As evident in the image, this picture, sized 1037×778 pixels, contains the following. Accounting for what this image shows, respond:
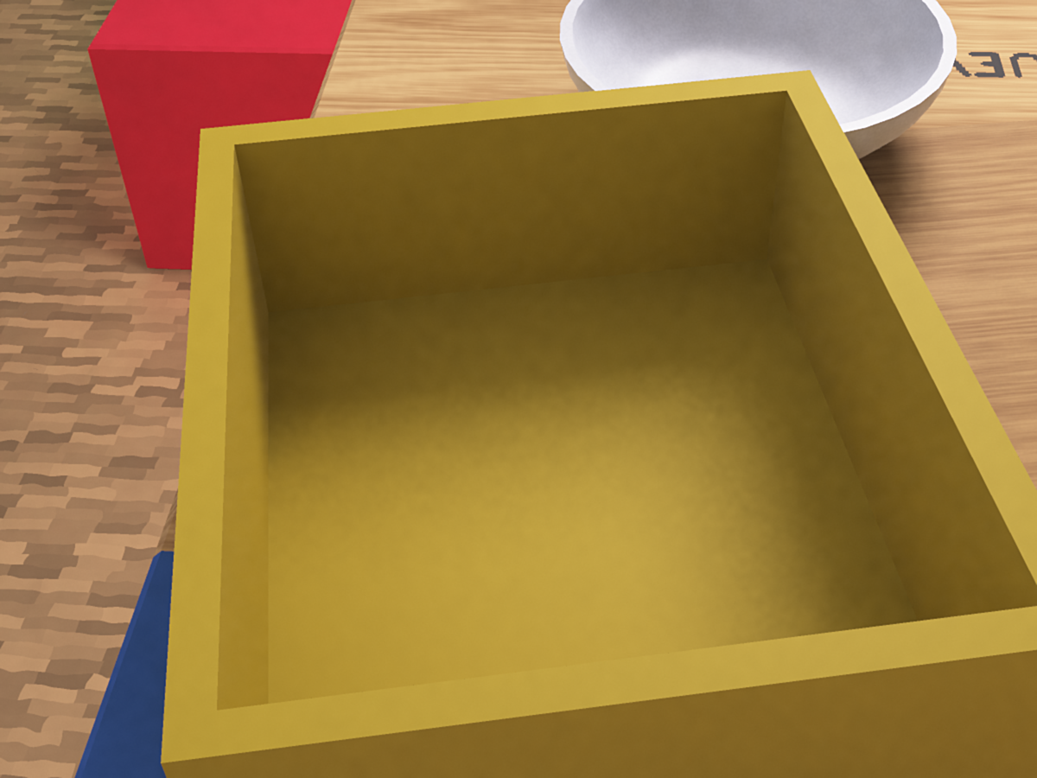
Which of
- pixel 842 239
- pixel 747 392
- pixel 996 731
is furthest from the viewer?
pixel 747 392

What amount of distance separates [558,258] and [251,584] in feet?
0.363

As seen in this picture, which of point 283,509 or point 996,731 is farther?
point 283,509

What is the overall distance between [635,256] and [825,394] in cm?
5.4

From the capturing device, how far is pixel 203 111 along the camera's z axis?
149.6 centimetres

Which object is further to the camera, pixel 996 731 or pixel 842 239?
pixel 842 239

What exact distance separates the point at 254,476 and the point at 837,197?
118 mm

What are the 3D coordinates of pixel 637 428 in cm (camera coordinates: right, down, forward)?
(2.3, 0.8, 27.5)

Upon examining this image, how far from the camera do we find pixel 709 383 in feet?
0.931

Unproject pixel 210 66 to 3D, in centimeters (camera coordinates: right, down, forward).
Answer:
(-32.2, -33.7, 145.6)

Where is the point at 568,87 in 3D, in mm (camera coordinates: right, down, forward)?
(13, -81, 373)

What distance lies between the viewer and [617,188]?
0.293 meters

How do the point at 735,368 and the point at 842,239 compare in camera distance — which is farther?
the point at 735,368

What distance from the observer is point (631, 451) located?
27.1 centimetres

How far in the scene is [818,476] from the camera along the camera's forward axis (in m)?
0.264

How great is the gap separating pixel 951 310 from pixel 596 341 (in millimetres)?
78

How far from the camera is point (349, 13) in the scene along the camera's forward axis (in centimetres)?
40.7

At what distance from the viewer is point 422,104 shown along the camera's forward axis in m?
0.369

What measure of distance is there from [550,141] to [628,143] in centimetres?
1.6

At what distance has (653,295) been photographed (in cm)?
30.4

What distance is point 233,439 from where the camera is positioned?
0.739 ft

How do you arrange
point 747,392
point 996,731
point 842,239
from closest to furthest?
point 996,731
point 842,239
point 747,392

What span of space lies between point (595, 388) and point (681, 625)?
0.061m
